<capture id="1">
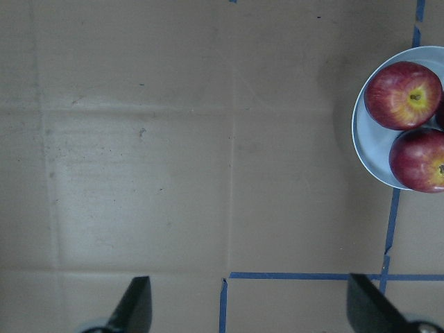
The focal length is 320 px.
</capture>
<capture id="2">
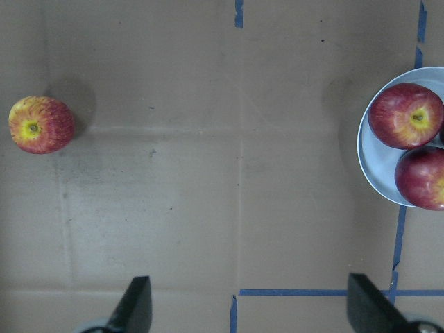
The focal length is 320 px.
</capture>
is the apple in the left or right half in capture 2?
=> left
